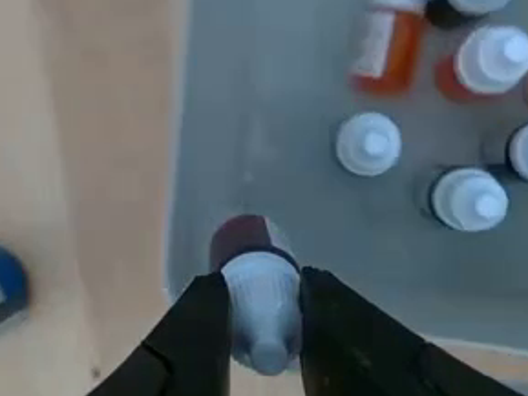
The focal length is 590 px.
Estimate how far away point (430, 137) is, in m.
0.20
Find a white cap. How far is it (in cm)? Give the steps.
Pixel: (366, 139)
Opposite edges: (337, 145), (401, 145)
Size in the image = 401 - 337 = 64 px
Physical size ≈ 2.0 cm
Distance from the camera = focal length * physical size / size in the image = 590 * 2.0 / 64 = 18.4 cm
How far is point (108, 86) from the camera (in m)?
0.22
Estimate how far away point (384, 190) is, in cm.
20.4
